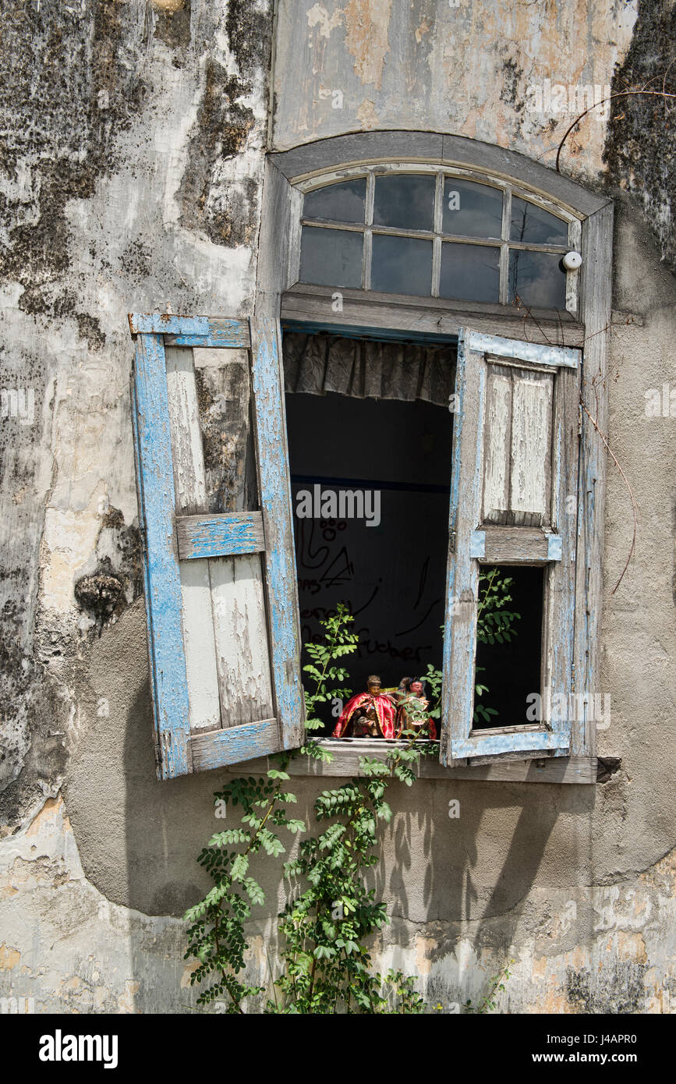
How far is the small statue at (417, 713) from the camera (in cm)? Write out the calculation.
Opposite edges: (418, 681), (416, 738)
Actual span ≈ 23.7 cm
Apparent span = √((418 − 416)² + (738 − 681)²) = 57 px
Focal length ≈ 830 px
Distance from the camera = focal length × actual span / apparent span = 830 × 23.7 / 57 = 345.1 cm
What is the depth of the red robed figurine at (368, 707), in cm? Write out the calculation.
Opposite edges: (332, 734), (396, 734)
Actual span ≈ 28.2 cm
Apparent span = 396 − 332 = 64 px
Distance from the camera = focal length × actual span / apparent span = 830 × 28.2 / 64 = 365.7 cm
